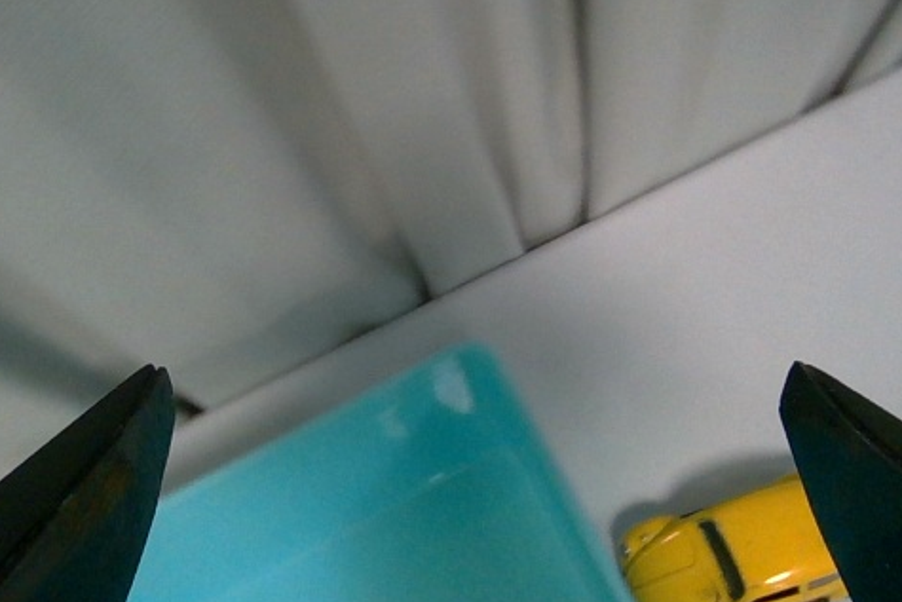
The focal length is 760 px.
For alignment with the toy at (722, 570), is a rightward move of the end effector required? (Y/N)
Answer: Y.
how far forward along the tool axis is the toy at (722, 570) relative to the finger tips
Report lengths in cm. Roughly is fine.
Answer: 10 centimetres.
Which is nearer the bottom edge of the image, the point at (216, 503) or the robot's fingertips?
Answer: The point at (216, 503).
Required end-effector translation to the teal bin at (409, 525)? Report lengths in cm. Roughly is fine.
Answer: Left by 0 centimetres / down by 24 centimetres / forward by 16 centimetres.
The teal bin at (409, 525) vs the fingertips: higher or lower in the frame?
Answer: Lower.
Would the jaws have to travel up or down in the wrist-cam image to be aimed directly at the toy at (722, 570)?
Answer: Down.
